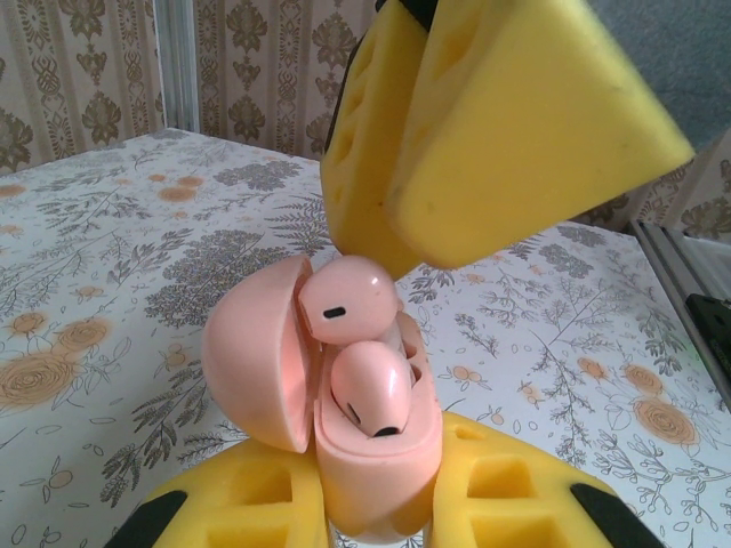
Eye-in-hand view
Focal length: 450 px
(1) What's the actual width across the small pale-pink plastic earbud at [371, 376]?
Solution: 12 mm.
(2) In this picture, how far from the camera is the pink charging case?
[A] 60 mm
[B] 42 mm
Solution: [A]
